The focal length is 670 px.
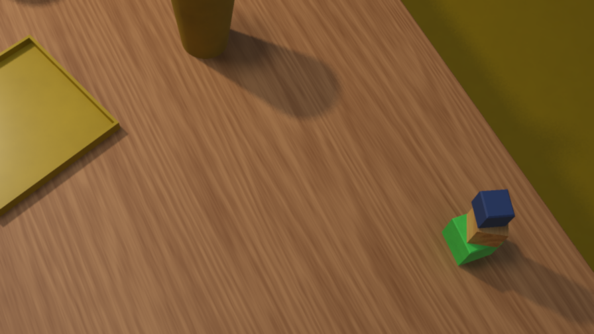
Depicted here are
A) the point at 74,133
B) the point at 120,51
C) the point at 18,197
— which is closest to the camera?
the point at 18,197

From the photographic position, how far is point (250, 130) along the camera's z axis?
2.180 ft

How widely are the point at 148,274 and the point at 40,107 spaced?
203 mm

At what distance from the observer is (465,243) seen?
59.3 cm

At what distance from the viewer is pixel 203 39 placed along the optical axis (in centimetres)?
66.3

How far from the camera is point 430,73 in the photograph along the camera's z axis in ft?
2.351

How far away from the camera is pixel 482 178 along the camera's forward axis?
664mm

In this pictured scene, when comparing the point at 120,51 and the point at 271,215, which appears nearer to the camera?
the point at 271,215

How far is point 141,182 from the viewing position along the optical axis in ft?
2.060

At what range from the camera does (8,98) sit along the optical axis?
65.2 centimetres

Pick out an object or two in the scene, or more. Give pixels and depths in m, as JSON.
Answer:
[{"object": "cube", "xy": [492, 208], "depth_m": 0.552}]

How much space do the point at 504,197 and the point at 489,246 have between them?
0.191 feet

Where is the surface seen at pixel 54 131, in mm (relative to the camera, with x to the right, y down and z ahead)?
(-232, -34, 640)

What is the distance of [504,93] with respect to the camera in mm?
1612

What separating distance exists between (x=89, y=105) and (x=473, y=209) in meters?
0.376

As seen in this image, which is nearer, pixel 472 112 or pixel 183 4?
pixel 183 4

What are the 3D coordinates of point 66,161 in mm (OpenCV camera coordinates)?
(-213, -5, 620)

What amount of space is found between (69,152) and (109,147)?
0.121 ft
